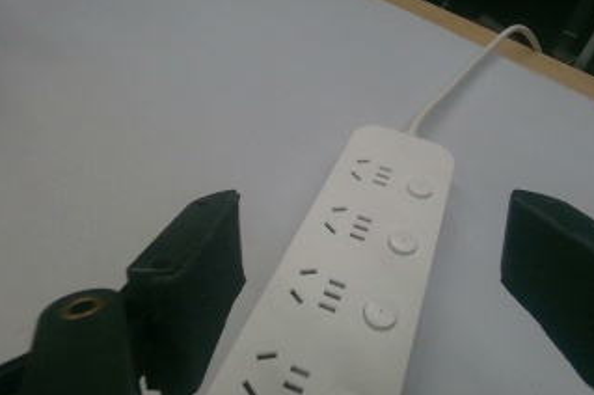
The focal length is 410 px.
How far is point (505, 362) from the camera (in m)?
0.199
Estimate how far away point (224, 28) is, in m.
0.401
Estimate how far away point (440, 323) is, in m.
0.210
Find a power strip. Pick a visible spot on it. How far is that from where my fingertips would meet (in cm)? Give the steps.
Where the fingertips would meet: at (359, 213), depth ≈ 11.2 cm
Power strip: at (343, 293), depth ≈ 17.9 cm
Ahead = object depth − fingertip depth = 17.9 − 11.2 = 6.7 cm
Right of the fingertips ≈ -0.2 cm
Down from the fingertips ≈ 3.9 cm
Straight-line distance = √(ahead² + right² + down²) = √(6.7² + (-0.2)² + 3.9²) = 7.8 cm
